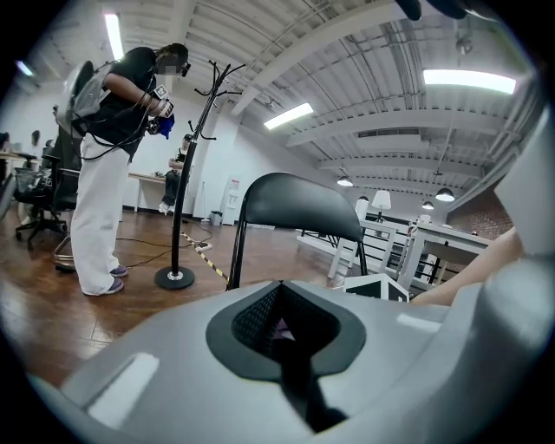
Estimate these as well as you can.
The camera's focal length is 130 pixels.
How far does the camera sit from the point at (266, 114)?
2.83 m
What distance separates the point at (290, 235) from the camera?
3.63 m
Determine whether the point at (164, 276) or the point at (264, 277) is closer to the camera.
The point at (164, 276)
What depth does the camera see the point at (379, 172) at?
3.90 m
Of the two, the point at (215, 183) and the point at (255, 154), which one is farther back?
The point at (255, 154)
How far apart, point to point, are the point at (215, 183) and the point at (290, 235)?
2.34 m
